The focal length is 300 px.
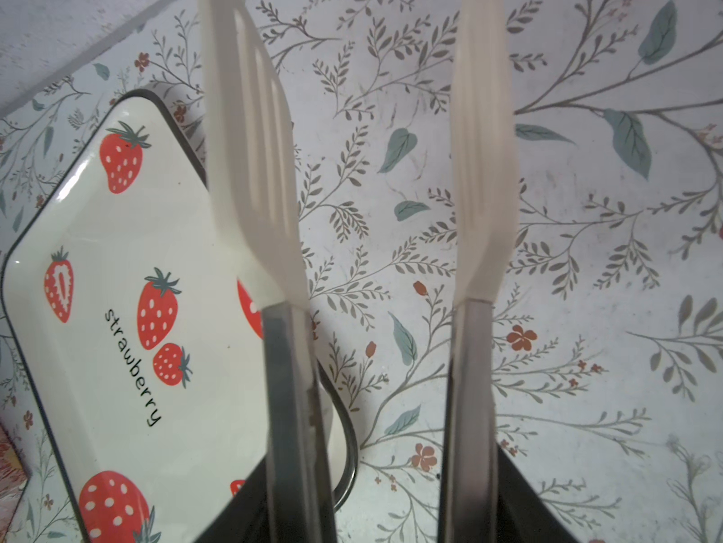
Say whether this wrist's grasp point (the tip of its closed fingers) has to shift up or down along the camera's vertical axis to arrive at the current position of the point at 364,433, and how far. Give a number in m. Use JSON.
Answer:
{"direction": "down", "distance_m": 0.051}

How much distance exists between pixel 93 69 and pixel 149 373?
29.4 centimetres

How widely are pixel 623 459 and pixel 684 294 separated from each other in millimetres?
85

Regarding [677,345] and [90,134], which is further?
[90,134]

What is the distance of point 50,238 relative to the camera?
1.088 ft

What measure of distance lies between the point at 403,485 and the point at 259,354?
0.129 m

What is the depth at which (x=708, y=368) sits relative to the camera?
0.134 meters

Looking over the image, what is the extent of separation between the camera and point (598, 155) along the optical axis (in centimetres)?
15.4

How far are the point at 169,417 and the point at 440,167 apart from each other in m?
0.280

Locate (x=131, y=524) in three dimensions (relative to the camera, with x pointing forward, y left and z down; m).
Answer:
(0.277, 0.191, 0.198)

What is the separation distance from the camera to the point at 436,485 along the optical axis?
18.3 centimetres

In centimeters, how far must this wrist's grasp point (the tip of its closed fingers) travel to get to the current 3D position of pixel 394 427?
10.9

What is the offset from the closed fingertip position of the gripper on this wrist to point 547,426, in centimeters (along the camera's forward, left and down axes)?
(6.5, -9.6, 3.2)

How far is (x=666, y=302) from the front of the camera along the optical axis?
141 mm

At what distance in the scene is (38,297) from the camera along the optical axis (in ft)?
1.101

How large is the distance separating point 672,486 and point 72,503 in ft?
1.415

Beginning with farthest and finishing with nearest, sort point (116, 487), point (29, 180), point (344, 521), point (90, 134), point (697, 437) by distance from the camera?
point (29, 180)
point (90, 134)
point (116, 487)
point (344, 521)
point (697, 437)

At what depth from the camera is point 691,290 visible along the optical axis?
13.7cm

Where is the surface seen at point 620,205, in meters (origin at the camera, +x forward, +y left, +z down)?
(0.150, -0.139, -0.033)

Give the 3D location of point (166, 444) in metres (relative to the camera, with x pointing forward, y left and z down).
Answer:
(0.265, 0.157, 0.132)

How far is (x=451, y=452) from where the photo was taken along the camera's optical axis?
0.196ft

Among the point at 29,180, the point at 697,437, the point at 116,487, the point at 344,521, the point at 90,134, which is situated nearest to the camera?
the point at 697,437

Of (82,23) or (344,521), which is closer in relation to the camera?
(344,521)

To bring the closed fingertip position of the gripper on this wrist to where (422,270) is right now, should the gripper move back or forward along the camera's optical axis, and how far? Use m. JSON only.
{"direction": "forward", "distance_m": 0.095}

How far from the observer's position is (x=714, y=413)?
133 millimetres

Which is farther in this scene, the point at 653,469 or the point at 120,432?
the point at 120,432

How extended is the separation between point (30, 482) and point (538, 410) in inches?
18.95
